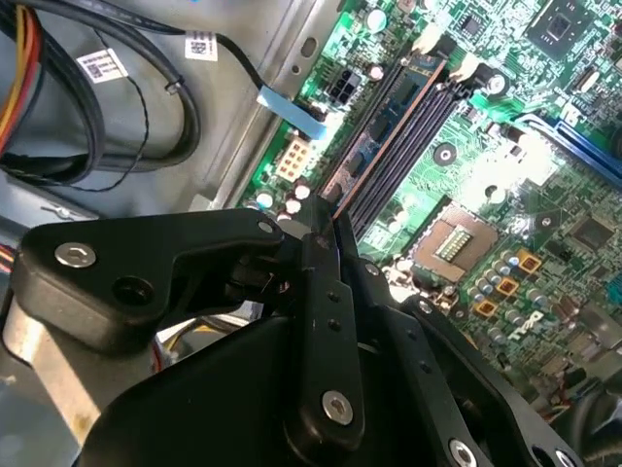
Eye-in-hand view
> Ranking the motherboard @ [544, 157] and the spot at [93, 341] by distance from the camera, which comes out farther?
the motherboard @ [544, 157]
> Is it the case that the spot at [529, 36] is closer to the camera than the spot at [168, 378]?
no
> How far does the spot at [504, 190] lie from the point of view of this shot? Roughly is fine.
21 centimeters
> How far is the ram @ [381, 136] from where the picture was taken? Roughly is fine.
19 centimeters
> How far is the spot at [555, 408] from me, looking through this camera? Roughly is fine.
23 centimeters
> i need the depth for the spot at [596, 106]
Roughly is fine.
19 centimeters
